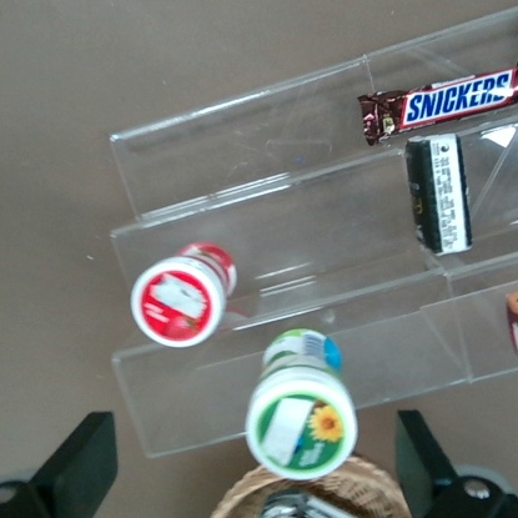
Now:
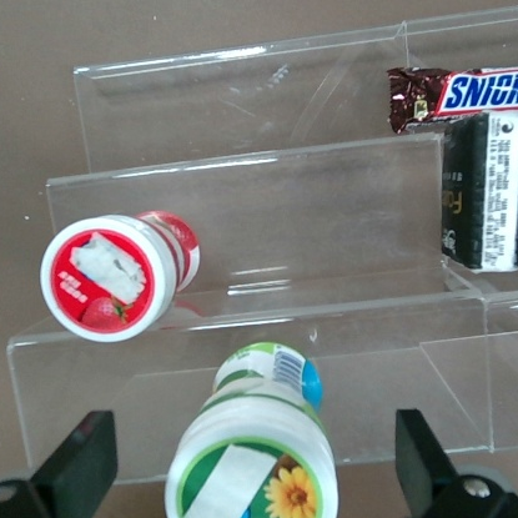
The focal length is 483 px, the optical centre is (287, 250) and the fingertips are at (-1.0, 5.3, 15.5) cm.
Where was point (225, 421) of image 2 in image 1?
[276, 385]
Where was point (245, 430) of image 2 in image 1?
[290, 388]
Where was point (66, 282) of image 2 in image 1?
[151, 310]
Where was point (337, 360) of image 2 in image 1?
[349, 333]
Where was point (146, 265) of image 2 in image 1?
[204, 290]
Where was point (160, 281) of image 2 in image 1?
[215, 299]
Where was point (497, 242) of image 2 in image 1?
[451, 231]
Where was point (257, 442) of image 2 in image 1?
[299, 394]
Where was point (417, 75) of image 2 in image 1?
[381, 98]
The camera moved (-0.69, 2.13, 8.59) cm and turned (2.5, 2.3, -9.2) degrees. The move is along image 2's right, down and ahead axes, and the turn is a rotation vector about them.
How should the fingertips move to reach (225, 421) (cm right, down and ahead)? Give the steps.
Same point in image 1: (276, 385)
Lens distortion: small
Corrected for the turn = (276, 385) rotated by (-2.5, -2.3, 9.2) degrees = (233, 403)
Parallax in y = 403 - 421 = -18 px
Pixels from centre = 403 - 250 = 153 px
Depth = (focal length * move down - pixels from centre * move ahead) / parallax = (483 * 2.13 - 153 * 8.59) / (-18) = (1028.79 - 1314.27) / (-18) = -285.48 / (-18) = 15.9 cm
Right of the camera = (x - centre x) * depth / focal length = (225 - 287) * 15.9 / 483 = -2.0 cm
Down from the camera = (y - centre y) * depth / focal length = (421 - 250) * 15.9 / 483 = 5.6 cm
From the fingertips = (right, down, depth) - fingertips = (-2.0, 5.6, 15.9) - (-1.0, 5.3, 15.5) = (-1.0, 0.3, 0.4) cm
Between the fingers? yes
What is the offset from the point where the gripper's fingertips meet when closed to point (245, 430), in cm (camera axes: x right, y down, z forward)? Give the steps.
Same point in image 1: (290, 388)
Lens distortion: small
Corrected for the turn = (290, 388) rotated by (-2.5, -2.3, 9.2) degrees = (246, 408)
Parallax in y = 408 - 430 = -22 px
Pixels from centre = 408 - 250 = 158 px
Depth = (focal length * move down - pixels from centre * move ahead) / parallax = (483 * 2.13 - 158 * 8.59) / (-22) = (1028.79 - 1357.22) / (-22) = -328.43 / (-22) = 14.9 cm
Right of the camera = (x - centre x) * depth / focal length = (245 - 287) * 14.9 / 483 = -1.3 cm
Down from the camera = (y - centre y) * depth / focal length = (430 - 250) * 14.9 / 483 = 5.6 cm
From the fingertips = (right, down, depth) - fingertips = (-1.3, 5.6, 14.9) - (-1.0, 5.3, 15.5) = (-0.3, 0.3, -0.6) cm
Between the fingers? yes
